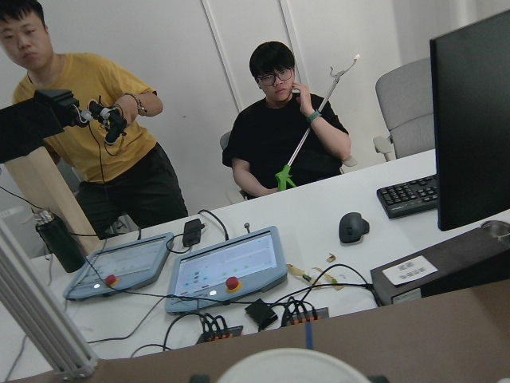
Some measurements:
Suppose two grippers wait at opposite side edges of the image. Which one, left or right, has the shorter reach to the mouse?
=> right
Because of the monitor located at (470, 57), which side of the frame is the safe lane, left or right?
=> left
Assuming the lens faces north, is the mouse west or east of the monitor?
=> west
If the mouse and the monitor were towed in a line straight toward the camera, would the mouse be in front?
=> no
